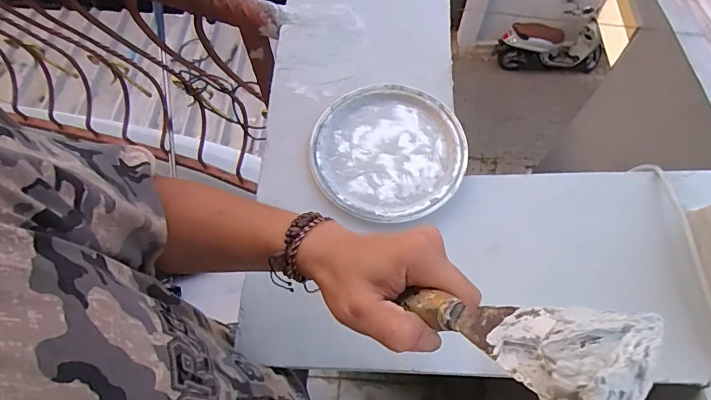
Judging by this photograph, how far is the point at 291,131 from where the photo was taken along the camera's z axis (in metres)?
0.513

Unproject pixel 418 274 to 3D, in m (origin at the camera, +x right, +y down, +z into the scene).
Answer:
(0.036, 0.042, 0.245)

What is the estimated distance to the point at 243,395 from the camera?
30.7cm

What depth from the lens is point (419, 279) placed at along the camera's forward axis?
0.806ft

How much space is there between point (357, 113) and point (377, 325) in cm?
34.2

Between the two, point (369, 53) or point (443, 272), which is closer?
point (443, 272)

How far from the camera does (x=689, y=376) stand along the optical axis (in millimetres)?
404

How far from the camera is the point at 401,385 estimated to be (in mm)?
1242

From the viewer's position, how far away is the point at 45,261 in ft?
0.699

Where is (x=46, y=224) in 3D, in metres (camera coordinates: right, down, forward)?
(-0.169, 0.013, 0.236)

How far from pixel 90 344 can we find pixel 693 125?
2526 millimetres

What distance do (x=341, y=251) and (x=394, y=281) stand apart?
0.044 metres

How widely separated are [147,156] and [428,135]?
30.3cm

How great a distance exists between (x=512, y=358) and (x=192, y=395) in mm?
178

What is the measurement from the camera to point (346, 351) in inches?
16.36

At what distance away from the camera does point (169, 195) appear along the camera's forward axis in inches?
14.02

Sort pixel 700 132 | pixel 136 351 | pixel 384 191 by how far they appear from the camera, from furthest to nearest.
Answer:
1. pixel 700 132
2. pixel 384 191
3. pixel 136 351

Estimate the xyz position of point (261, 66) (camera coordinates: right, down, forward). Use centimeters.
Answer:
(-15.2, -21.7, 69.9)

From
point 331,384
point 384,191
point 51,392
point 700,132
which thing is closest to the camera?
point 51,392

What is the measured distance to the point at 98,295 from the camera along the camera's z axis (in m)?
0.228

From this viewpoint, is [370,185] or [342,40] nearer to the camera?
[370,185]

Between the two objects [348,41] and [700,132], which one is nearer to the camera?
[348,41]

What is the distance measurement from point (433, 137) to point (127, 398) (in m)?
0.401
